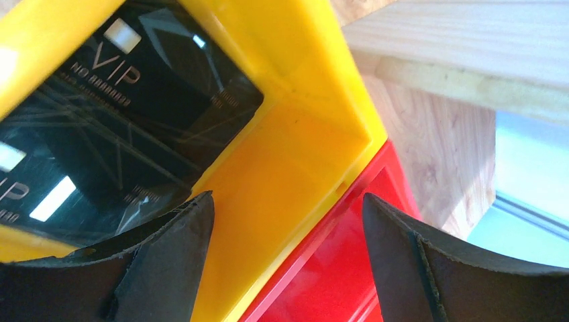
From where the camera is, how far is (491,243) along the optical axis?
0.666 metres

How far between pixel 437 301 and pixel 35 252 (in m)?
0.163

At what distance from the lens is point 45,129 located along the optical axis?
11.4 centimetres

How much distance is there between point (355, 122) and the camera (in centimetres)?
12.9

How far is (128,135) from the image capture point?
135 mm

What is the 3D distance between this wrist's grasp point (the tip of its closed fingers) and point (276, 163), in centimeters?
1.9

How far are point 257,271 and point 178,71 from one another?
0.100 m

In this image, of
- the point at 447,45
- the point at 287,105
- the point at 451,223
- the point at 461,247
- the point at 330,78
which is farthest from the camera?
the point at 451,223

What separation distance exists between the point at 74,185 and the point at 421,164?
0.336 meters

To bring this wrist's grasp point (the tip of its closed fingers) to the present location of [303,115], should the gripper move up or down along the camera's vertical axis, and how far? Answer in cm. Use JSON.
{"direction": "up", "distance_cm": 4.4}

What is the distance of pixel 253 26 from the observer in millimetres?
130

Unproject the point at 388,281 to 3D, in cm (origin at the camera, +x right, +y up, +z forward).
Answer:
(3.7, -4.5, 11.0)

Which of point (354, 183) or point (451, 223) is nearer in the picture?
point (354, 183)

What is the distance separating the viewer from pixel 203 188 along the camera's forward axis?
171 mm

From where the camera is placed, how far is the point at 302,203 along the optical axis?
0.131 m

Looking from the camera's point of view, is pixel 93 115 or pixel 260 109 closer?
pixel 93 115

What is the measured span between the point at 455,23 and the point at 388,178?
9.5 cm

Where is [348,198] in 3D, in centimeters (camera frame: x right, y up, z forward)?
(2.8, -1.7, 13.9)

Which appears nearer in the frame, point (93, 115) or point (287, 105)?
point (93, 115)

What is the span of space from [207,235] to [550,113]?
0.144 m

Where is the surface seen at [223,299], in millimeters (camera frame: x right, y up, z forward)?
(-29, -59, 126)

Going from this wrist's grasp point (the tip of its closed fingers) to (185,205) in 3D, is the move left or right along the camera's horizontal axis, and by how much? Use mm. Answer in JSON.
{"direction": "left", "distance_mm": 42}

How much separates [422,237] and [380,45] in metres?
0.111

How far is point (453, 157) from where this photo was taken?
40.0 centimetres

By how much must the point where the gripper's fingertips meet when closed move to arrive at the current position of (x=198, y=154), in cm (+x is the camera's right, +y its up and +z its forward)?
(-5.0, 2.3, 1.4)

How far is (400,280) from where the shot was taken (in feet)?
0.321

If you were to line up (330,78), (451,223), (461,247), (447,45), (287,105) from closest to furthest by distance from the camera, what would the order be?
(461,247)
(330,78)
(447,45)
(287,105)
(451,223)
